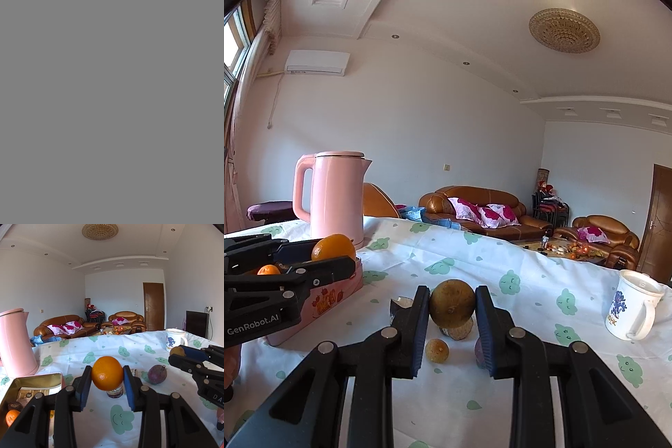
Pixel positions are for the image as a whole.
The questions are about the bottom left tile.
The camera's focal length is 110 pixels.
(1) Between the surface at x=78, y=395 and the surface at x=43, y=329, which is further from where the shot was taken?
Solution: the surface at x=43, y=329
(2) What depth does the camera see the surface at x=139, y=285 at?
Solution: 3.9 m
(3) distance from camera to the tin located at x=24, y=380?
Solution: 0.2 m
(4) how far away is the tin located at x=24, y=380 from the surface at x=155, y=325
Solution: 4.5 m
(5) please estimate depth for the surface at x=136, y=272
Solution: 3.8 m
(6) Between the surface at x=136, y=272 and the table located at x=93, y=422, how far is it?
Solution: 4.8 m
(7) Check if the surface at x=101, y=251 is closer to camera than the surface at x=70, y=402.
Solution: no
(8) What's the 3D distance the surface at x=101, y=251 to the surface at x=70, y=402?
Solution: 3.7 m
